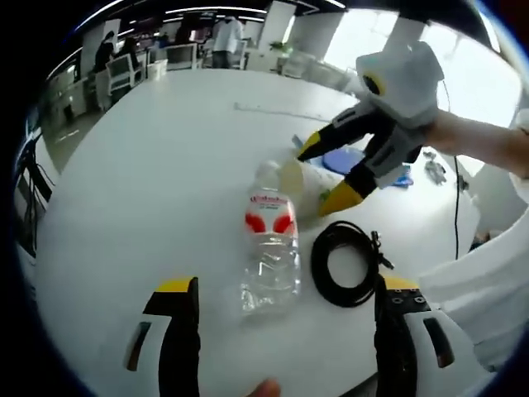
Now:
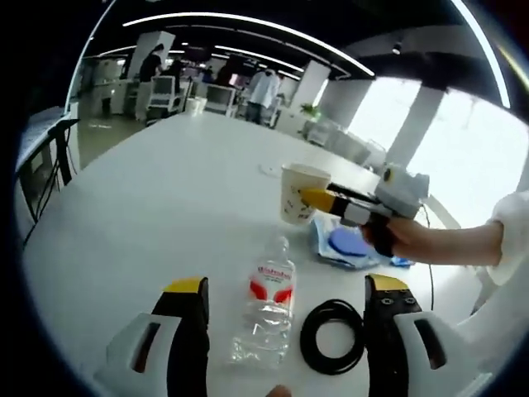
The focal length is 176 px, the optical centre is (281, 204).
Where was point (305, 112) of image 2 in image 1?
[275, 49]
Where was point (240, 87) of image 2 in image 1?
[201, 40]
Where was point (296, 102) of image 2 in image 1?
[264, 42]
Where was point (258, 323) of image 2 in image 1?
[262, 261]
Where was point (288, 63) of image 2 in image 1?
[249, 7]
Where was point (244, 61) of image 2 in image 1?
[200, 16]
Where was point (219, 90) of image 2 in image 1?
[179, 49]
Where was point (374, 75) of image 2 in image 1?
[344, 7]
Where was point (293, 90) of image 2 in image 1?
[259, 32]
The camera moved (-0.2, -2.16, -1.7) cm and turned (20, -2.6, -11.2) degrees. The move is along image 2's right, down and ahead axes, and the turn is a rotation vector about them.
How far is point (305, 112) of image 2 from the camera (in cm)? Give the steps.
In image 1: (275, 49)
Lens distortion: too large to triangulate
Estimated depth ≈ 324.5 cm
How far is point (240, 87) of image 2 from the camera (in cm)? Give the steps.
In image 1: (201, 40)
Lens distortion: too large to triangulate
Estimated depth ≈ 271.3 cm
